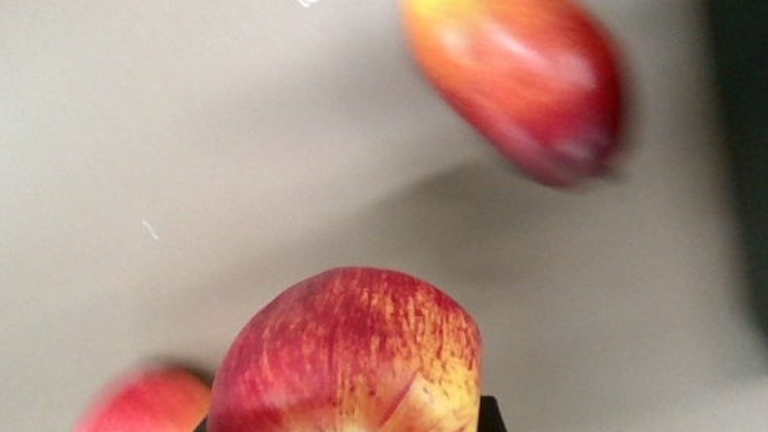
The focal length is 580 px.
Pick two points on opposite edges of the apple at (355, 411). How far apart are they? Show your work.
True size ≈ 6.0 cm
Edges: (211, 411), (478, 411)
Size in pixels = 478 − 211 = 267 px
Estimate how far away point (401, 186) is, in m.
0.28
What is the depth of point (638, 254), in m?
0.29
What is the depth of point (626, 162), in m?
0.27
